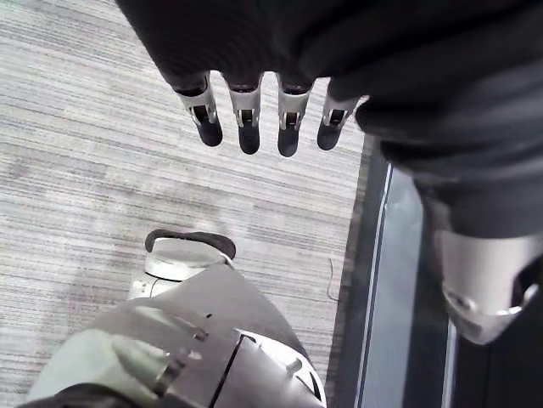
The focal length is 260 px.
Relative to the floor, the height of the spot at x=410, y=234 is 0.121m.
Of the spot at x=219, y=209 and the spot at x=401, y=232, the spot at x=401, y=232 is higher.
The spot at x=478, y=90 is 0.562m above the floor.
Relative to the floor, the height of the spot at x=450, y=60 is 0.562m.
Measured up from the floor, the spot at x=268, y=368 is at 0.465m.
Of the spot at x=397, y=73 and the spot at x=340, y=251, the spot at x=397, y=73 is higher.
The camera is 0.600m above the floor.
